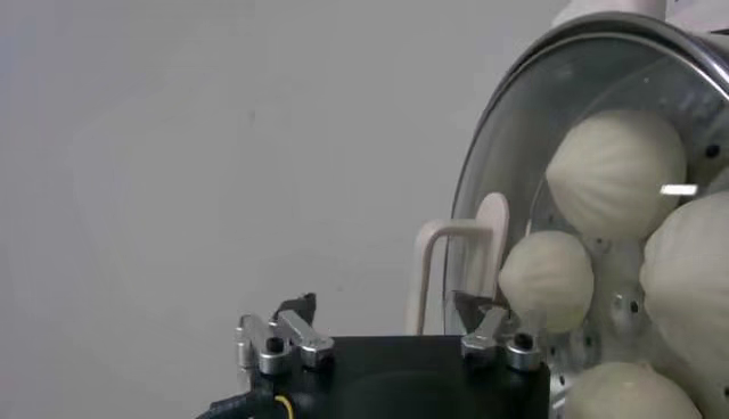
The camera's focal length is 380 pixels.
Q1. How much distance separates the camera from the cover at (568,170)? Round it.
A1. 22 cm.

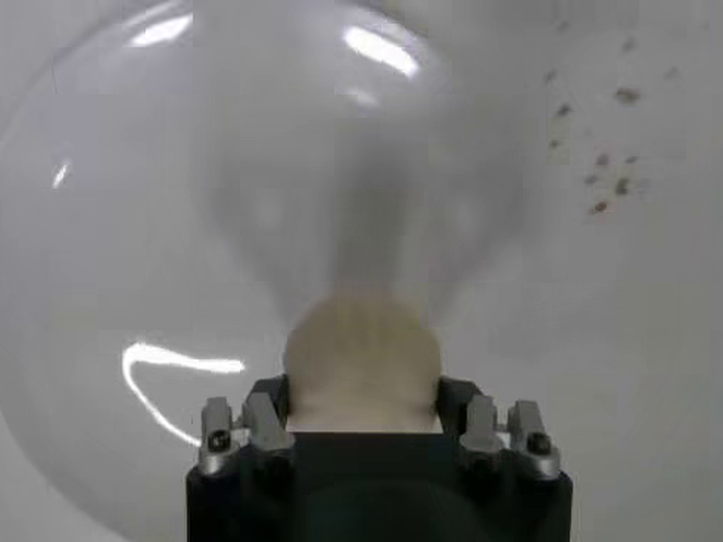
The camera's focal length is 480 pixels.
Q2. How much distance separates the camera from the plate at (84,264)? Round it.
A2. 27 cm.

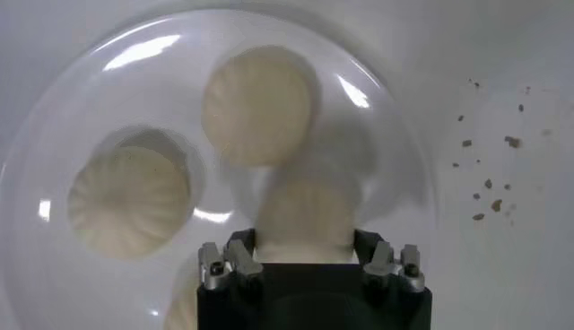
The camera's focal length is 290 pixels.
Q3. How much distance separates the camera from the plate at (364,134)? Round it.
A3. 23 cm.

